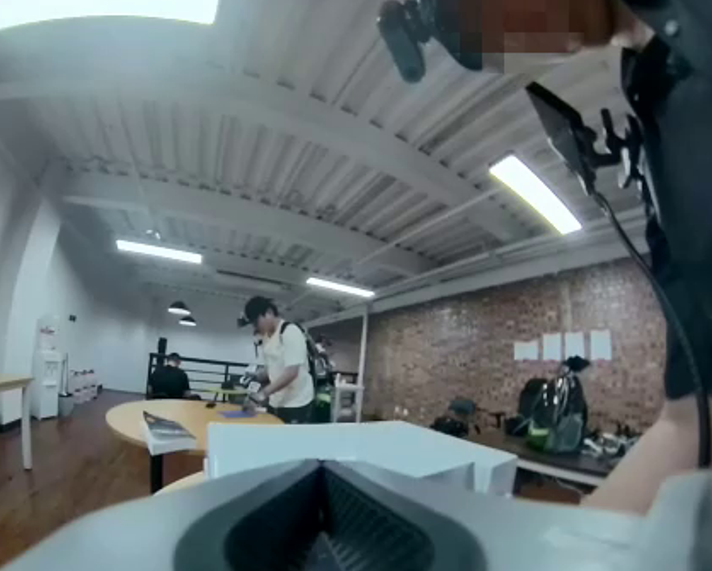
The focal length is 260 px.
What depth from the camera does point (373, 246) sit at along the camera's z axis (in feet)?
11.40

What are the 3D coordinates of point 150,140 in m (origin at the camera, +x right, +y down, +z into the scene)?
(-1.687, -1.360, 1.708)

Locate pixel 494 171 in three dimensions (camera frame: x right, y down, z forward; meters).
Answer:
(0.835, -0.697, 1.469)

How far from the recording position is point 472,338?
3317mm

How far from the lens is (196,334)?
4.25 meters

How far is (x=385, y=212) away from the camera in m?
2.98

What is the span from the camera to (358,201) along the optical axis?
281.0cm

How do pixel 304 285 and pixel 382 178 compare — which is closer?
pixel 382 178

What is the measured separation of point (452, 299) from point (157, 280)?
16.692ft

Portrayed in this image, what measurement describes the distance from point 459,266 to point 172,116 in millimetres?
3333

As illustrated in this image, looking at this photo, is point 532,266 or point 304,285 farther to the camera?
point 304,285

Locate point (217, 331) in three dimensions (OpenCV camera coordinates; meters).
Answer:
(-2.675, 0.832, 4.422)

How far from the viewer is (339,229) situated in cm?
324.2

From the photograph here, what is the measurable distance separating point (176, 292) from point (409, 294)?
4.38 meters

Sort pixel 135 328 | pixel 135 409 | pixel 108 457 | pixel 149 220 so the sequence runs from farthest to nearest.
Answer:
pixel 135 328 > pixel 149 220 > pixel 108 457 > pixel 135 409

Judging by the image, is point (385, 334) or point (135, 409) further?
point (385, 334)

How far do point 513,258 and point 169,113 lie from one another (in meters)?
3.61

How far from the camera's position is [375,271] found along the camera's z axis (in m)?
4.58

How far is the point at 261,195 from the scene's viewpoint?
2.65 metres

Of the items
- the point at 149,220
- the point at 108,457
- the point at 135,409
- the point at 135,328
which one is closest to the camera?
the point at 135,409

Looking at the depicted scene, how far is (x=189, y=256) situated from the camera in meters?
2.80

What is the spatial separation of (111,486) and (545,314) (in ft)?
14.22

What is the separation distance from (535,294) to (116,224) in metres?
5.51
